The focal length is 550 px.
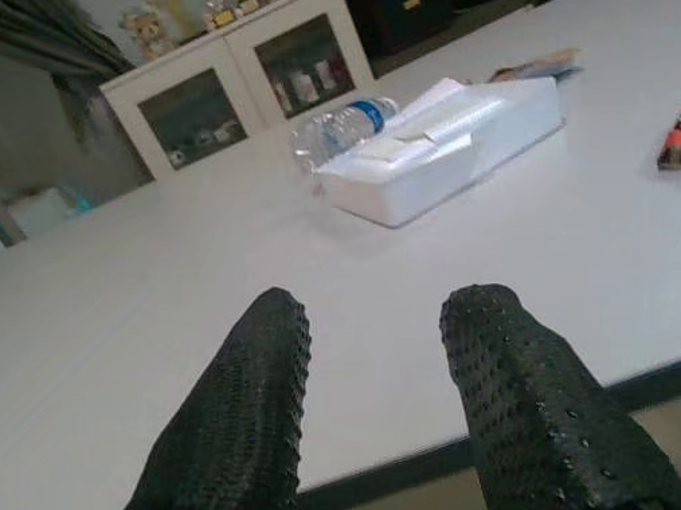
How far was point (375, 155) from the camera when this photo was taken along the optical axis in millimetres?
381

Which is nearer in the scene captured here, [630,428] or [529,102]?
[630,428]

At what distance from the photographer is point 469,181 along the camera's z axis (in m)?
0.365

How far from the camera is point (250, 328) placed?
0.273 feet

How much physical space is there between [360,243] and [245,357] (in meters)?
0.278

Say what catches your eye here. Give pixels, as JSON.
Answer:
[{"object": "white cabinet", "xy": [238, 78]}]

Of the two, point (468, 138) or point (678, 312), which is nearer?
point (678, 312)

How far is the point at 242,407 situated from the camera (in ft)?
0.214

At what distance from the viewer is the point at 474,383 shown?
0.085 m

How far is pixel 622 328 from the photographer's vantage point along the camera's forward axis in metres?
0.200

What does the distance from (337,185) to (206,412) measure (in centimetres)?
33.3

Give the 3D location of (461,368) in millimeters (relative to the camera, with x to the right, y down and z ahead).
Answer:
(21, 20, 93)

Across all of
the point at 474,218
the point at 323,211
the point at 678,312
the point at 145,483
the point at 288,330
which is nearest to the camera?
the point at 145,483

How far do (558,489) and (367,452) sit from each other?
143 mm

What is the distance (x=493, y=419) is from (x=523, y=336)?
0.012m

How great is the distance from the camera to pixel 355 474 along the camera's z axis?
0.187m

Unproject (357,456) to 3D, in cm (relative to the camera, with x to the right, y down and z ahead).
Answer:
(0.6, 7.2, 19.2)

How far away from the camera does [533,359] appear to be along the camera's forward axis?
71mm
